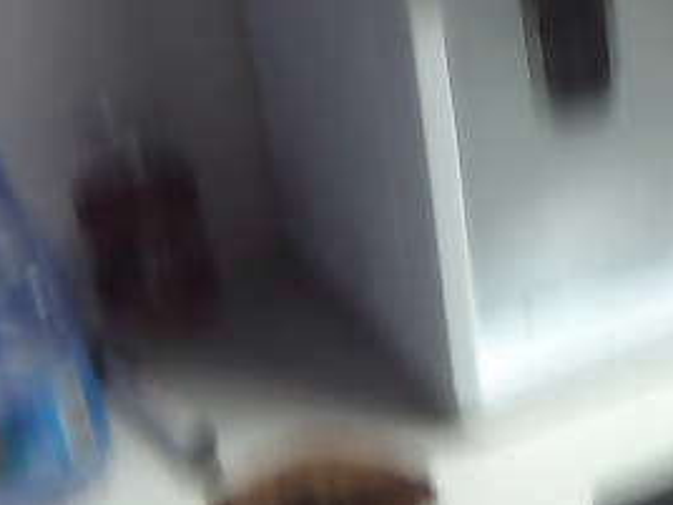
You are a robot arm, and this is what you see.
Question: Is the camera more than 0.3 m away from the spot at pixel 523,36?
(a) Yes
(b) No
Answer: (a)

